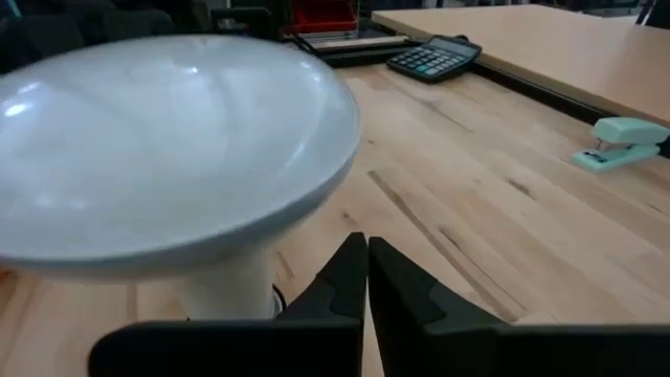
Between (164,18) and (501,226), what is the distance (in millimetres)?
243

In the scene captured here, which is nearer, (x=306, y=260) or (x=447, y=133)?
(x=306, y=260)

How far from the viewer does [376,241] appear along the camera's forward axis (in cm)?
10.1

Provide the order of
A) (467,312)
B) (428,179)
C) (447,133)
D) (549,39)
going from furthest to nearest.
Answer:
1. (549,39)
2. (447,133)
3. (428,179)
4. (467,312)

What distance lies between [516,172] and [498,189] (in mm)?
33

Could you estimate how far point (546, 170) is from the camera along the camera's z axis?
286 mm

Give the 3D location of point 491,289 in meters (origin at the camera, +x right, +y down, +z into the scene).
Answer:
(0.087, 0.058, 0.193)

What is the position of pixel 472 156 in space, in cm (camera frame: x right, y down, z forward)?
(11.8, -2.8, 29.7)

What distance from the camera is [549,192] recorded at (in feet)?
0.86

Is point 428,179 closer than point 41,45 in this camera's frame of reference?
No

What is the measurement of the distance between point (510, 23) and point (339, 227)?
35.17 inches

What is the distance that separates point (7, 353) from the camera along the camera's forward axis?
0.511 feet

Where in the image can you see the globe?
(158, 148)

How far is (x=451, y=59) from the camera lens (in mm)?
423

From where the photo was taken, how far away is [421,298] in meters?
0.07

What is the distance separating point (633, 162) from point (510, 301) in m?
0.22

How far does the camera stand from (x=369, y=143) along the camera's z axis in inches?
12.02

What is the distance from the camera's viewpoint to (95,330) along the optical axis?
16.5 cm
